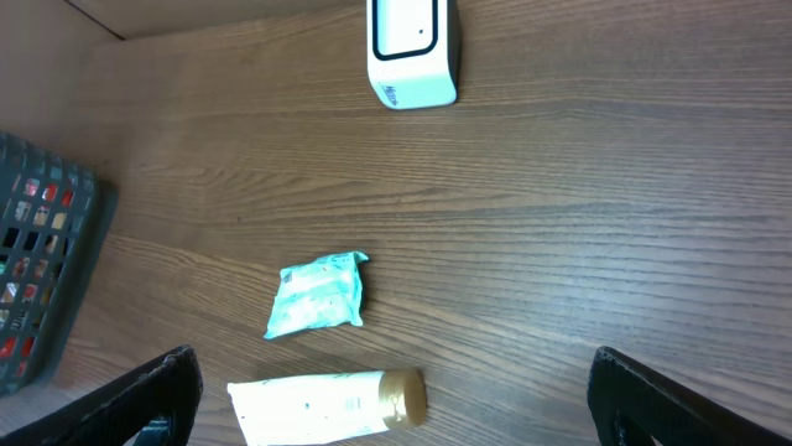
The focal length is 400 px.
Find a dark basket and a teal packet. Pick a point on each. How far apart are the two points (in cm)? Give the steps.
Dark basket: at (56, 202), depth ≈ 57.9 cm
Teal packet: at (319, 291), depth ≈ 41.7 cm
Gap across the image ≈ 42.6 cm
Depth gap = 57.9 − 41.7 = 16.2 cm
Total distance = √(gap across the image² + depth gap²) = √(42.6² + 16.2²) = 45.6 cm
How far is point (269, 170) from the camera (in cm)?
53.5
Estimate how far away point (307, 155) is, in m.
0.51
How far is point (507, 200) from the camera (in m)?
0.39
